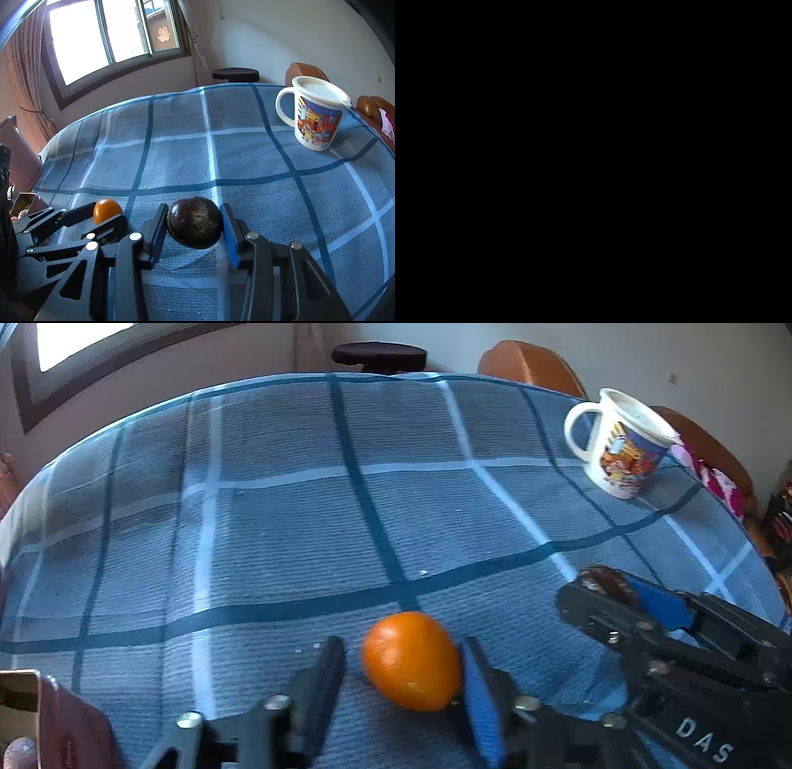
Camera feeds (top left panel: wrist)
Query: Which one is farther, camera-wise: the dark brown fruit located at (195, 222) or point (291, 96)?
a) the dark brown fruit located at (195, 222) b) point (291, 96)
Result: b)
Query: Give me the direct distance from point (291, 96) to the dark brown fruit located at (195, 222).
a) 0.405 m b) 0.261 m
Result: b)
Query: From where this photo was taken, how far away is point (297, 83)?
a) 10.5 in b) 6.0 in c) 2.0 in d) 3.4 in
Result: b)
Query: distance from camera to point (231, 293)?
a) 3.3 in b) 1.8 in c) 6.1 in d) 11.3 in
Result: a)
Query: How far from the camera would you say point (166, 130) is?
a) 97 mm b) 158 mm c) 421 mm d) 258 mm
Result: d)
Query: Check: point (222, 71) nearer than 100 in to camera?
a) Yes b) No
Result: a)
